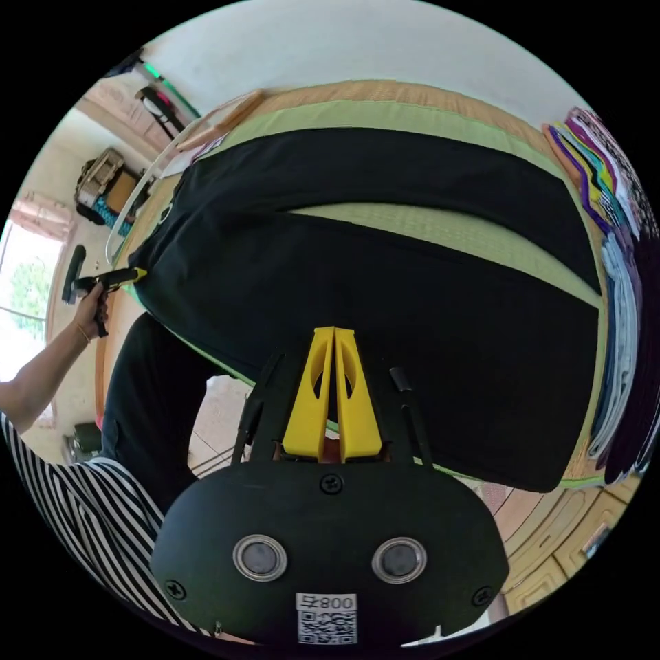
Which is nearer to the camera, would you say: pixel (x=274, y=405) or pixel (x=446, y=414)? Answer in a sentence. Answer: Pixel (x=274, y=405) is closest.
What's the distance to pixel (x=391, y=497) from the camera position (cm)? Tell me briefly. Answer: 4.1 cm.
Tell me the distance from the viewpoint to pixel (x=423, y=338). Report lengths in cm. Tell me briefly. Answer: Maybe 13.0 cm.
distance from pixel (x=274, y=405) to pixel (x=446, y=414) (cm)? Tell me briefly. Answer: roughly 11.9 cm
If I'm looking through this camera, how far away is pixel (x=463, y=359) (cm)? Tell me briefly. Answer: Close to 12.1 cm.
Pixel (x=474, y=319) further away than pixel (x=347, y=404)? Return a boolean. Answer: true
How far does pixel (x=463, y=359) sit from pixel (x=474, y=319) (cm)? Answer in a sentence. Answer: I'd say 3.3 cm.
